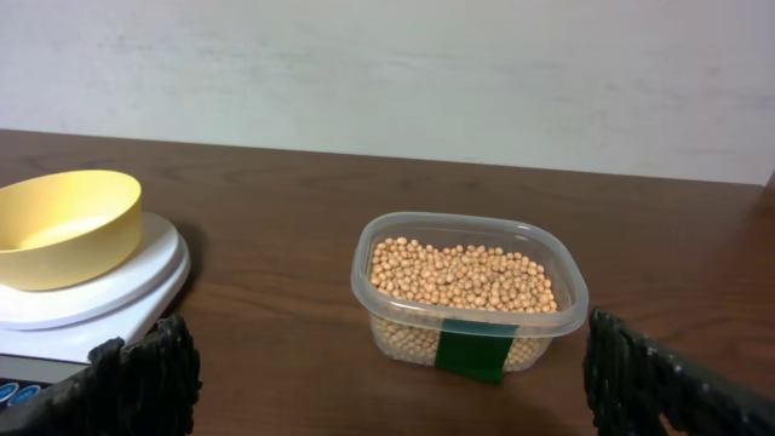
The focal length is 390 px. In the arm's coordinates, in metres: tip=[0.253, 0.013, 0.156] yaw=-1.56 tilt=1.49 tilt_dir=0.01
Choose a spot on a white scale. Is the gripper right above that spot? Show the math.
White scale: at (98, 297)
Where the gripper would land: below the image
Offset right in the image ≈ -0.209 m
Offset up in the image ≈ 0.156 m
Image right, in the arm's axes = (cos(yaw), sin(yaw)) = (cos(-1.56), sin(-1.56)) = (0.011, -1.000)
Image up, in the arm's axes = (-sin(yaw), cos(yaw)) = (1.000, 0.011)
Move = offset right * image right + offset up * image up = -0.209 * (0.011, -1.000) + 0.156 * (1.000, 0.011) = (0.154, 0.211) m
Goal = tip + move = (0.253, 0.013) + (0.154, 0.211) = (0.407, 0.224) m
Distance to move = sqrt(0.154^2 + 0.211^2) = 0.261 m
Lined up (within 0.02 m)? 0.261 >= 0.02, so no
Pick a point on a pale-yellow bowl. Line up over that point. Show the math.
Pale-yellow bowl: at (67, 227)
Where the gripper would land: below the image
Offset right in the image ≈ -0.276 m
Offset up in the image ≈ 0.226 m
Image right, in the arm's axes = (cos(yaw), sin(yaw)) = (cos(-1.56), sin(-1.56)) = (0.011, -1.000)
Image up, in the arm's axes = (-sin(yaw), cos(yaw)) = (1.000, 0.011)
Move = offset right * image right + offset up * image up = -0.276 * (0.011, -1.000) + 0.226 * (1.000, 0.011) = (0.223, 0.278) m
Goal = tip + move = (0.253, 0.013) + (0.223, 0.278) = (0.476, 0.291) m
Distance to move = sqrt(0.223^2 + 0.278^2) = 0.356 m
Lined up before moving (within 0.02 m)? 0.356 >= 0.02, so no
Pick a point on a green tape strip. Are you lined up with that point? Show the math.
Green tape strip: at (472, 349)
Where the gripper would land: below the image
Offset right in the image ≈ 0.063 m
Offset up in the image ≈ 0.121 m
Image right, in the arm's axes = (cos(yaw), sin(yaw)) = (cos(-1.56), sin(-1.56)) = (0.011, -1.000)
Image up, in the arm's axes = (-sin(yaw), cos(yaw)) = (1.000, 0.011)
Move = offset right * image right + offset up * image up = 0.063 * (0.011, -1.000) + 0.121 * (1.000, 0.011) = (0.122, -0.062) m
Goal = tip + move = (0.253, 0.013) + (0.122, -0.062) = (0.375, -0.049) m
Distance to move = sqrt(0.122^2 + (-0.062)^2) = 0.137 m
Lined up (within 0.02 m)? 0.137 >= 0.02, so no
